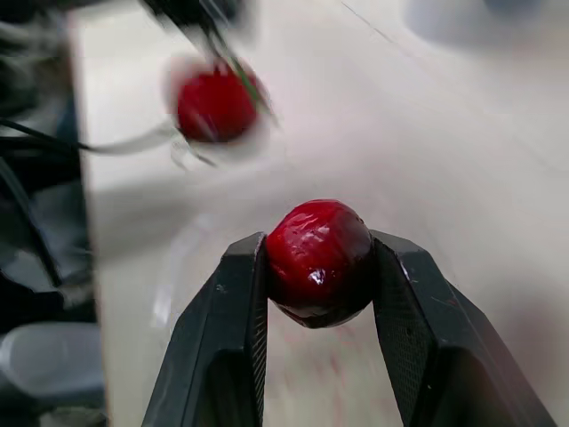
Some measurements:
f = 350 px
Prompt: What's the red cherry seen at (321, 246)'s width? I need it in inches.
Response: Around 1.0 in

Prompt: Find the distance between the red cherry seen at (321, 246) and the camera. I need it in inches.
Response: Around 3.1 in

